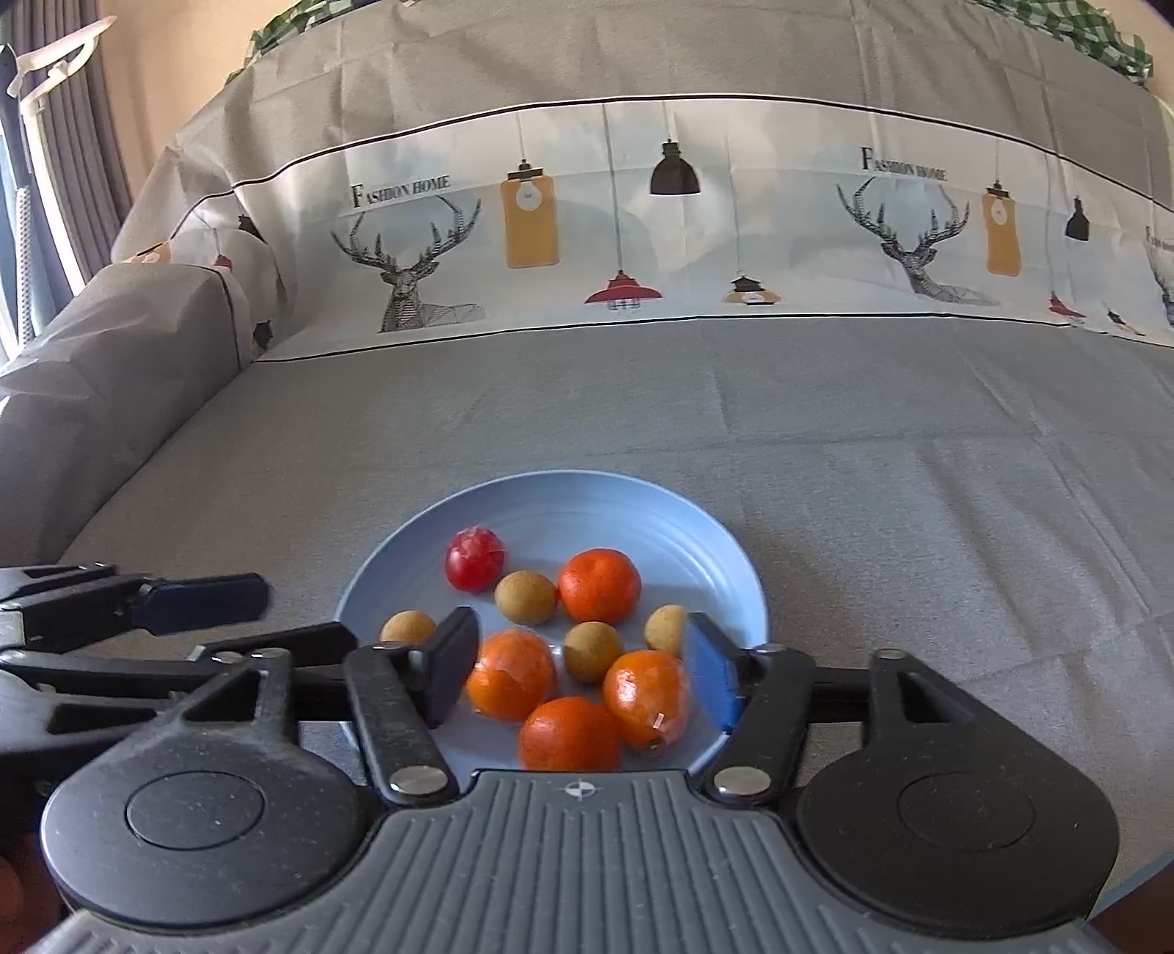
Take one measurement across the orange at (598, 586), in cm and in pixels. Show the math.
Real size ≈ 3.8 cm
Edge pixels: (558, 586), (640, 586)
Size in pixels = 640 - 558 = 82 px
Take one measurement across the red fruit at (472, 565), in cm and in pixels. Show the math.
Real size ≈ 3.4 cm
Edge pixels: (462, 591), (487, 529)
Size in pixels = √((487 - 462)² + (591 - 529)²) = 67 px
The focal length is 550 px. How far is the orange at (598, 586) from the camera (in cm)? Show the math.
Distance from the camera = focal length · real size / size in pixels = 550 · 3.8 / 82 = 25.5 cm
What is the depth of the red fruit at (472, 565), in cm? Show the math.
Distance from the camera = focal length · real size / size in pixels = 550 · 3.4 / 67 = 27.9 cm
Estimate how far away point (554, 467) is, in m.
0.360
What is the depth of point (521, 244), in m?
0.583
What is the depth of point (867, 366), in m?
0.416
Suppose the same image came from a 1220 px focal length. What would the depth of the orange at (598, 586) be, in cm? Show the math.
Distance from the camera = focal length · real size / size in pixels = 1220 · 3.8 / 82 = 56.5 cm
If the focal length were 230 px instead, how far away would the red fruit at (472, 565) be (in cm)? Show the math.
Distance from the camera = focal length · real size / size in pixels = 230 · 3.4 / 67 = 11.7 cm
